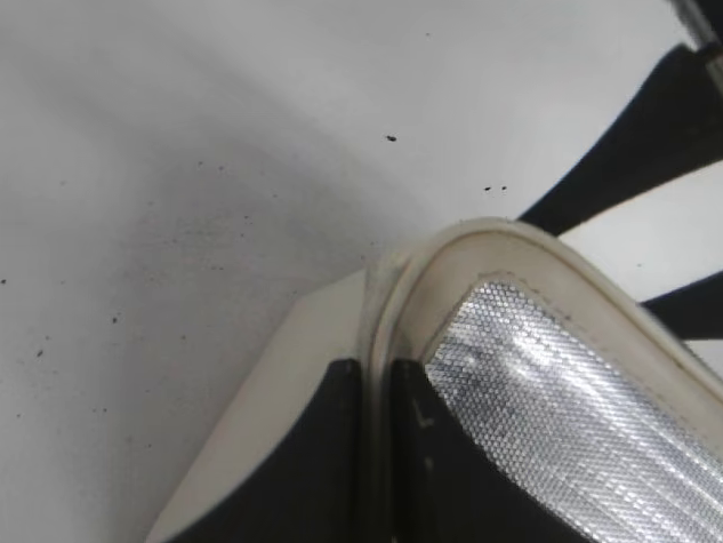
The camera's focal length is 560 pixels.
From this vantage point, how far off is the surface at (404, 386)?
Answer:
~10.3cm.
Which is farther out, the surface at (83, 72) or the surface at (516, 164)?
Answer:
The surface at (516, 164).
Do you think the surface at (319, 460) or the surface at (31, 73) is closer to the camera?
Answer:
The surface at (319, 460).
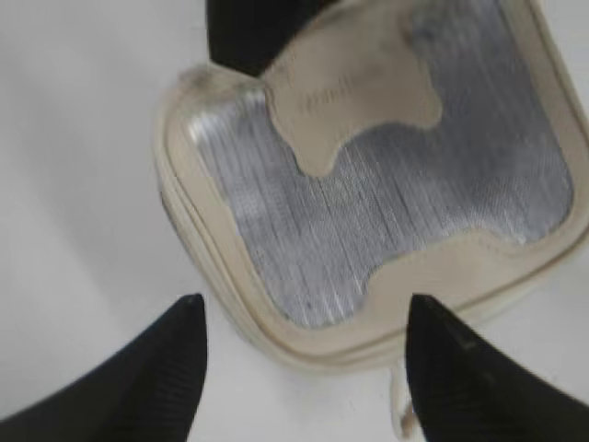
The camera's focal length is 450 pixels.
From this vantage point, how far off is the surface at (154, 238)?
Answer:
~36.0cm.
